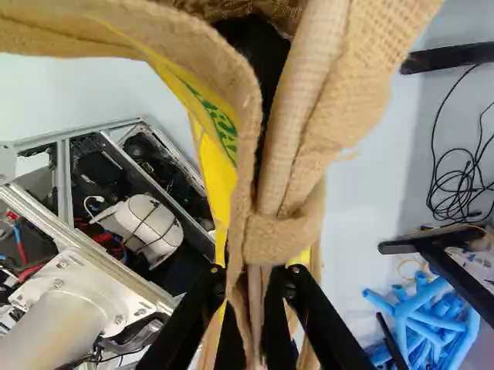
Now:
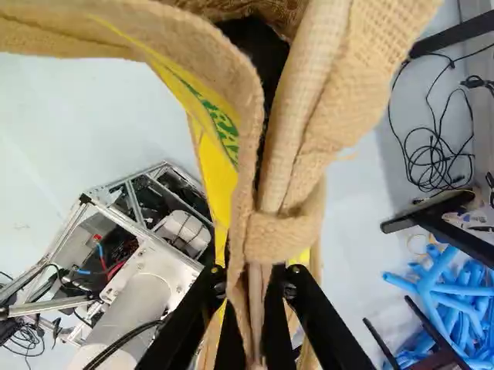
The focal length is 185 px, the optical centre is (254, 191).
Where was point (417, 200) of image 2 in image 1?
[426, 227]
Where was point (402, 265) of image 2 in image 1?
[385, 285]
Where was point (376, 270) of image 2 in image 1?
[358, 287]
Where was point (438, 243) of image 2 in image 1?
[430, 272]
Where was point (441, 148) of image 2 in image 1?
[472, 177]
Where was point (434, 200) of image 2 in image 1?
[442, 230]
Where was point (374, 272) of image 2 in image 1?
[356, 288]
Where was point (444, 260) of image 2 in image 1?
[430, 291]
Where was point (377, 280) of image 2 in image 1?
[357, 295]
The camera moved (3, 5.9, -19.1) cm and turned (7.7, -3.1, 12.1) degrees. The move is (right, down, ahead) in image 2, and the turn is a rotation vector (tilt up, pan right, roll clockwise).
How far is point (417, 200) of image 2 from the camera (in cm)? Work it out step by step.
In image 1: (426, 227)
Lens distortion: small
With the camera's turn undone = (426, 227) rotated by (-7.7, 3.1, -12.1) degrees = (457, 215)
Disparity in x = 457 - 417 = 40 px
Pixels from centre = 457 - 254 = 203 px
Depth = (focal length · move right - pixels from centre · move ahead) / disparity = (185 · 3 - 203 · (-19.1)) / 40 = (555 - (-3877.3)) / 40 = 4432.3 / 40 = 110.8 cm
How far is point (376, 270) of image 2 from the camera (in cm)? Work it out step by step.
In image 1: (358, 287)
Lens distortion: small
With the camera's turn undone = (358, 287) rotated by (-7.7, 3.1, -12.1) degrees = (403, 296)
Disparity in x = 403 - 376 = 27 px
Pixels from centre = 403 - 254 = 149 px
Depth = (focal length · move right - pixels from centre · move ahead) / disparity = (185 · 3 - 149 · (-19.1)) / 27 = (555 - (-2845.9)) / 27 = 3400.9 / 27 = 126.0 cm
